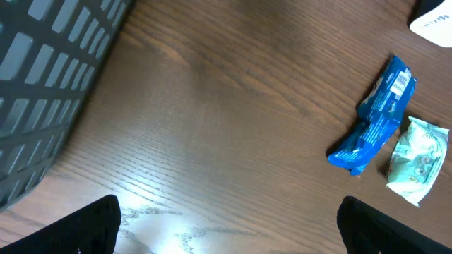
How far off are the gripper fingertips from the green packet @ (418,156)? Round it. Tell me briefly. -> Estimated at 36 centimeters.
I'm aiming for the blue packet @ (382,108): left or right from here? Answer in a sentence. -> I'm going with right.
How far forward must the end effector still travel before its fingertips come level with the blue packet @ (382,108)? Round it. Answer in a sentence. -> That'd be 21 centimeters.
